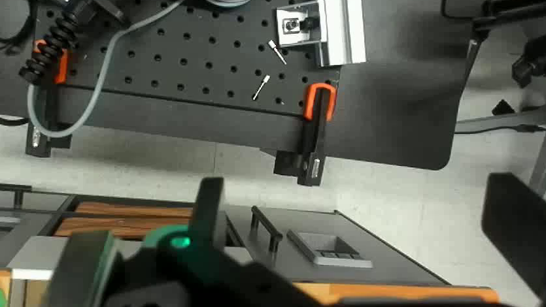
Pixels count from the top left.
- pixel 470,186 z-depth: 1369 mm
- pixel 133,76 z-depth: 497 mm
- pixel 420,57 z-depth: 572 mm
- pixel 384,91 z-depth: 566 mm
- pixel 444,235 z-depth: 1369 mm
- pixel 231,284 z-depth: 93 mm
